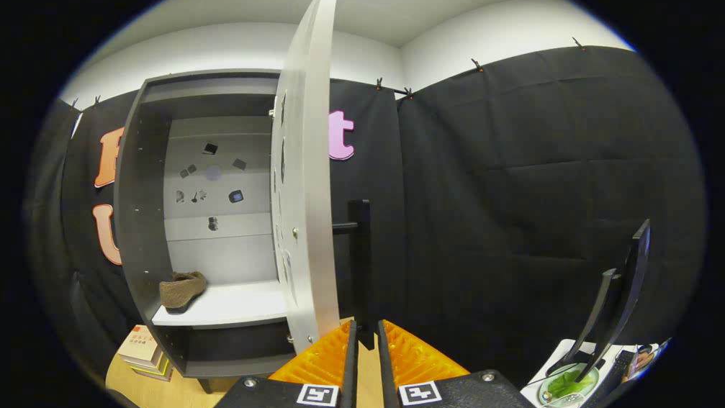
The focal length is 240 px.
greater camera distance (the spot at pixel (262, 217), the shelf @ (235, 308)): the spot at pixel (262, 217)
range the shelf @ (235, 308) to the spot at pixel (340, 355): 18.3 in
extra camera distance the spot at pixel (268, 305) compared to the spot at pixel (455, 378): 15.8 in
